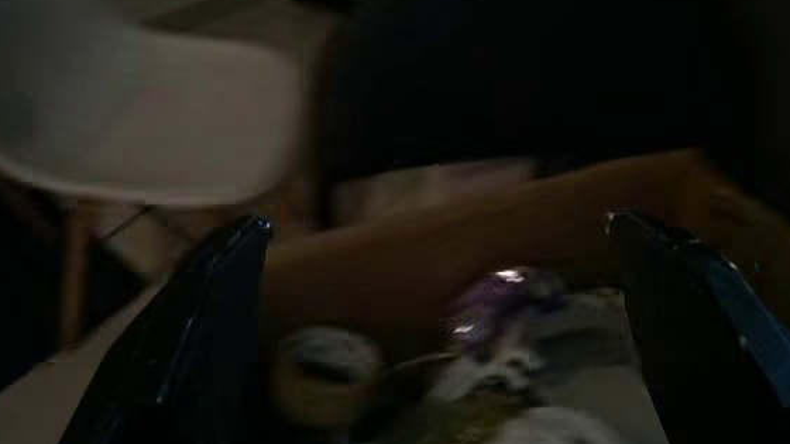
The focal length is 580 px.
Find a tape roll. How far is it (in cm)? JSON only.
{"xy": [326, 367], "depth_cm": 41.3}
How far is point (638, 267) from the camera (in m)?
0.101
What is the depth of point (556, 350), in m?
0.440
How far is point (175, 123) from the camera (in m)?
0.867
